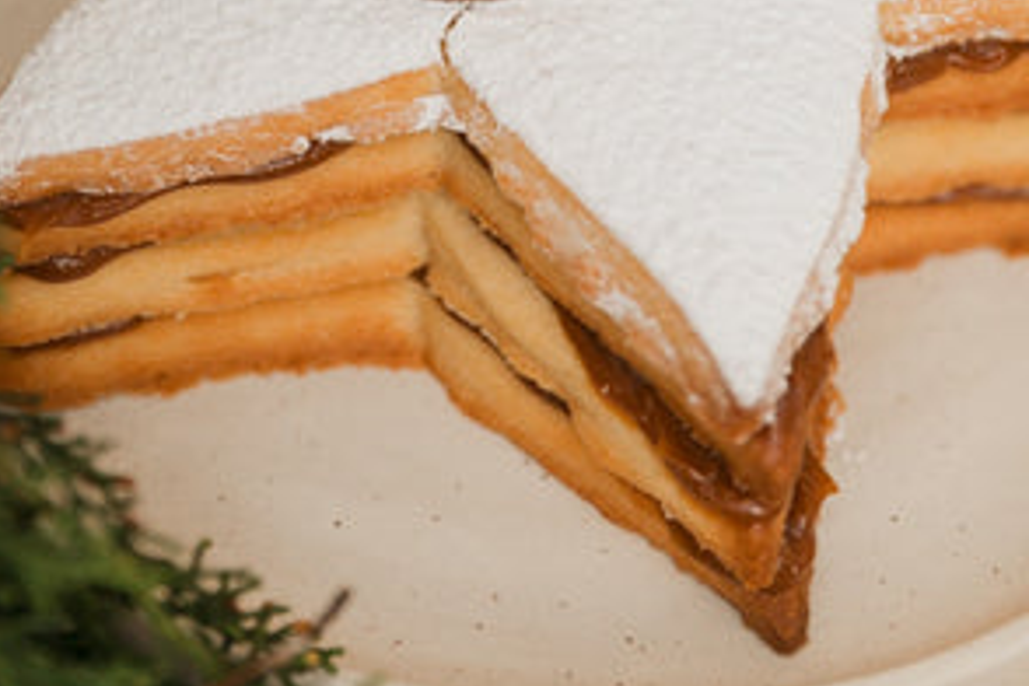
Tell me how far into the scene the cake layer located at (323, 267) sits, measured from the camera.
486 millimeters
